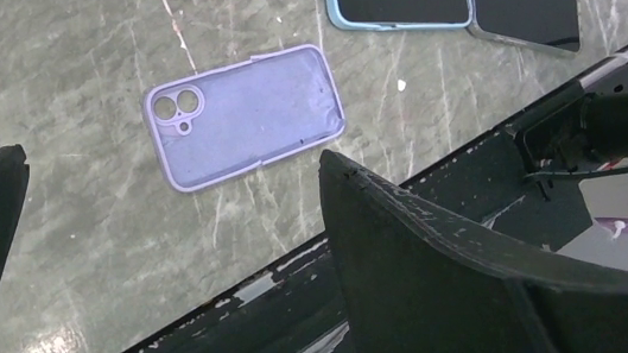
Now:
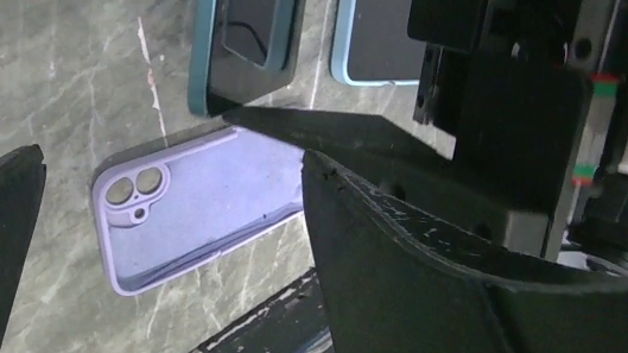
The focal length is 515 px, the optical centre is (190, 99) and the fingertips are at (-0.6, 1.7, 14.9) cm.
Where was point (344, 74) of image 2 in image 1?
[339, 16]
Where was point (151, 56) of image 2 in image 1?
[172, 11]
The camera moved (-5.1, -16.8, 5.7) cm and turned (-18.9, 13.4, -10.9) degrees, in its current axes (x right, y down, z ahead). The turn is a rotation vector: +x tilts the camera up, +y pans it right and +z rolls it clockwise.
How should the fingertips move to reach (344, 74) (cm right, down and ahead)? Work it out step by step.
In image 1: (339, 16)
Lens distortion: small
With the camera's turn undone = (339, 16) rotated by (18.9, -13.4, 10.9) degrees = (254, -145)
Parallax in y = -145 − 74 = -219 px
Pixels from centre = -145 − 99 = -244 px
Depth = (focal length × move down − pixels from centre × move ahead) / parallax = (515 × (-16.8) − (-244) × 5.7) / (-219) = (-8652 − (-1390.8)) / (-219) = -7261.2 / (-219) = 33.2 cm
Right of the camera = (x − centre x) × depth / focal length = (344 − 190) × 33.2 / 515 = 9.9 cm
Down from the camera = (y − centre y) × depth / focal length = (74 − 99) × 33.2 / 515 = -1.6 cm
From the fingertips = (right, down, depth) − fingertips = (9.9, -1.6, 33.2) − (-0.6, 1.7, 14.9) = (10.5, -3.3, 18.3) cm
Would the fingertips close on that exact spot? no
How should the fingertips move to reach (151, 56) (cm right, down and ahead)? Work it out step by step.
In image 1: (172, 11)
Lens distortion: small
With the camera's turn undone = (172, 11) rotated by (18.9, -13.4, 10.9) degrees = (76, -203)
Parallax in y = -203 − 56 = -259 px
Pixels from centre = -203 − 99 = -302 px
Depth = (focal length × move down − pixels from centre × move ahead) / parallax = (515 × (-16.8) − (-302) × 5.7) / (-259) = (-8652 − (-1721.4)) / (-259) = -6930.6 / (-259) = 26.8 cm
Right of the camera = (x − centre x) × depth / focal length = (151 − 190) × 26.8 / 515 = -2.0 cm
Down from the camera = (y − centre y) × depth / focal length = (56 − 99) × 26.8 / 515 = -2.2 cm
From the fingertips = (right, down, depth) − fingertips = (-2.0, -2.2, 26.8) − (-0.6, 1.7, 14.9) = (-1.4, -3.9, 11.9) cm
Would the fingertips close on that exact spot? no
